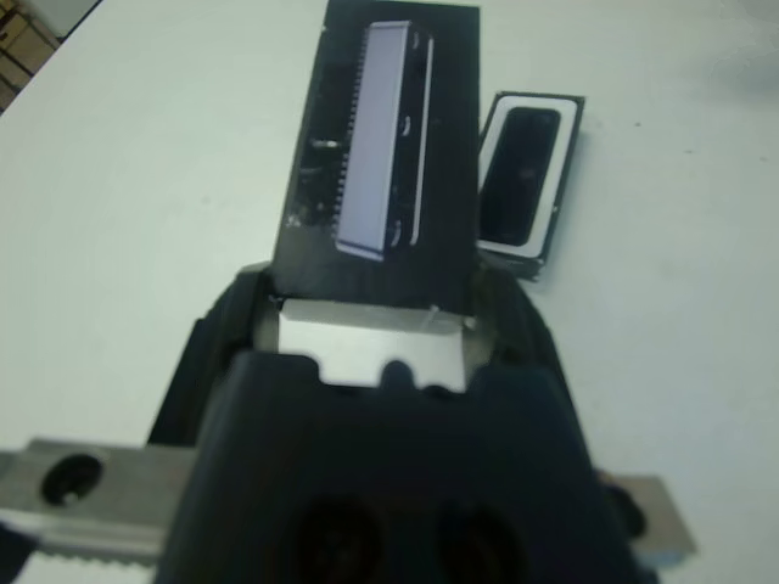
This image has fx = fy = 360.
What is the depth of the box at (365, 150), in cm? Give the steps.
Real size ≈ 5.4 cm
Endpoints: (297, 144), (476, 162)
Apparent size = √((476 − 297)² + (162 − 144)²) = 180 px
Distance = focal length × real size / apparent size = 360 × 5.4 / 180 = 10.8 cm
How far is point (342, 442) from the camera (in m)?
0.05
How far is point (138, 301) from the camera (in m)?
0.24
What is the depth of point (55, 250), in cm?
28.2
